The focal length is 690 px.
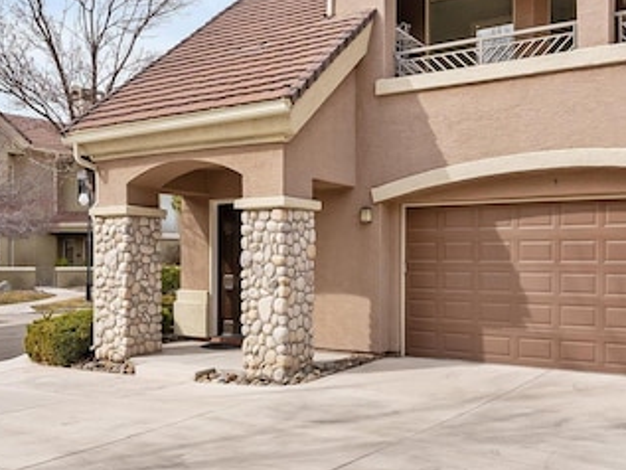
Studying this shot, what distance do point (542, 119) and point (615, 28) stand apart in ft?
6.18

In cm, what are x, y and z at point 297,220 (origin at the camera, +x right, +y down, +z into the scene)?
(-22, -21, 1009)

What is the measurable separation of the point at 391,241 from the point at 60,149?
89.8 feet

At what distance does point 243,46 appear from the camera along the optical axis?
12.4m

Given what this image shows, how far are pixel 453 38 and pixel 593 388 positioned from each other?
23.6 ft

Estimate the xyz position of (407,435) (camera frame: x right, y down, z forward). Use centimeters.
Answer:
(97, 204, 684)

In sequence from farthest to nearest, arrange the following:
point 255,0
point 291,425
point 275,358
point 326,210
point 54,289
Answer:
point 54,289
point 255,0
point 326,210
point 275,358
point 291,425

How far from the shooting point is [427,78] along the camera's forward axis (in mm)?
11031

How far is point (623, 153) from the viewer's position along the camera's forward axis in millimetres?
9315

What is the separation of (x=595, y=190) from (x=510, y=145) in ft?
4.66

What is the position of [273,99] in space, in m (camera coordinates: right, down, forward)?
(-0.53, -1.85, 9.55)

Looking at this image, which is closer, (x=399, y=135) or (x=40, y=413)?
(x=40, y=413)

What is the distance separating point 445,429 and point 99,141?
25.2ft

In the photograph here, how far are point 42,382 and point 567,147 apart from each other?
8.55 meters

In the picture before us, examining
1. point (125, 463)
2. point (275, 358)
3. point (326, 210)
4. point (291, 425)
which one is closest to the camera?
point (125, 463)

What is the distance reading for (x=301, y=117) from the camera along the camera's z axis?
9.91m

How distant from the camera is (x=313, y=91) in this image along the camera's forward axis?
1009cm

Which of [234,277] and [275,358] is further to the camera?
[234,277]

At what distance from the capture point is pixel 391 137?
11417mm

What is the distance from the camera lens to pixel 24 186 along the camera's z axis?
3127 centimetres

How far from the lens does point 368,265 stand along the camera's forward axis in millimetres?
11562

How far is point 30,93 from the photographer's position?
68.9 ft

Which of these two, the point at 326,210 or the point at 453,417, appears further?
the point at 326,210
